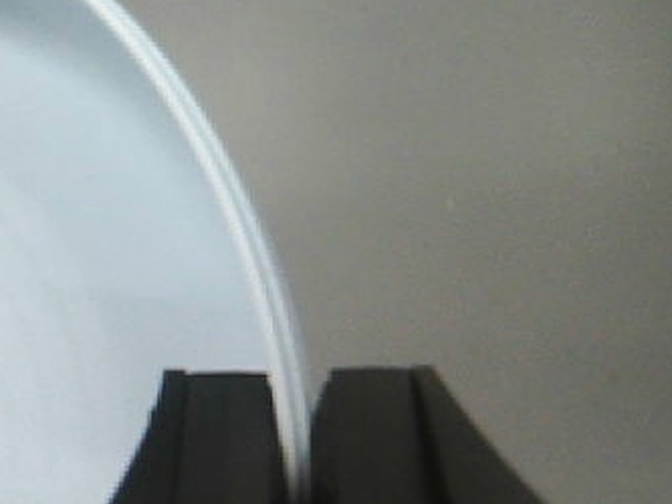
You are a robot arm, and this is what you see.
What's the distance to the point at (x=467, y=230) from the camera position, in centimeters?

The point at (x=467, y=230) sits about 132.5 cm away.

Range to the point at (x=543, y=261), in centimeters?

Roughly 130.3 cm from the viewpoint.

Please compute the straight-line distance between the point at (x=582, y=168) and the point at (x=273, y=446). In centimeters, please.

Straight line: 133.2 cm.

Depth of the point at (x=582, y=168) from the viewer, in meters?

Estimated at 1.382 m.

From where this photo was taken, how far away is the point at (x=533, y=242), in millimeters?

Around 1318 mm.

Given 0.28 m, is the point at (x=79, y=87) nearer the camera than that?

yes

